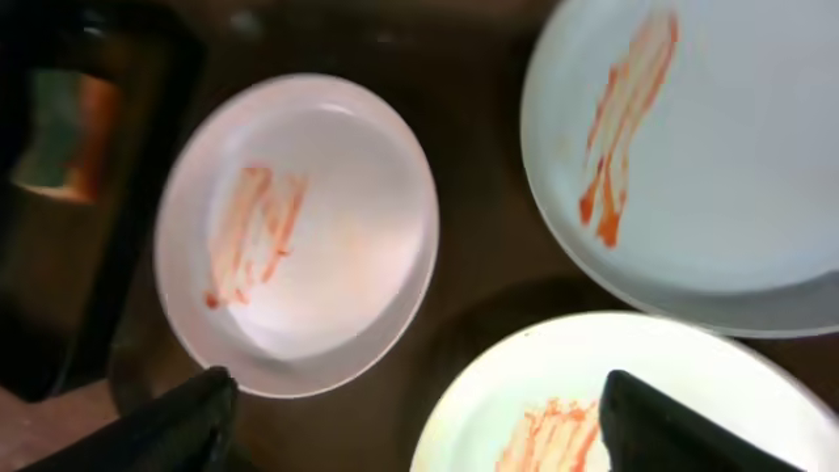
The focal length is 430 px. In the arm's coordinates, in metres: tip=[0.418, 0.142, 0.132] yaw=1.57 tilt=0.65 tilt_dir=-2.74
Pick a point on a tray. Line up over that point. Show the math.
Tray: at (485, 302)
Spot straight below the gripper: (490, 341)
Offset right in the picture ≈ -0.002 m
Offset up in the picture ≈ 0.020 m
Picture right, in the arm's axes = (cos(yaw), sin(yaw)) = (cos(1.57), sin(1.57)) = (0.001, 1.000)
Picture up, in the arm's axes = (-sin(yaw), cos(yaw)) = (-1.000, 0.001)
Move = offset right × picture right + offset up × picture up = -0.002 × (0.001, 1.000) + 0.020 × (-1.000, 0.001) = (-0.020, -0.002) m
New position = tip + move = (0.418, 0.142) + (-0.020, -0.002) = (0.398, 0.140) m
Length of the move = √((-0.020)² + (-0.002)²) = 0.02010 m
Lined up already (within 0.02 m)? 0.02010 ≥ 0.02, so no
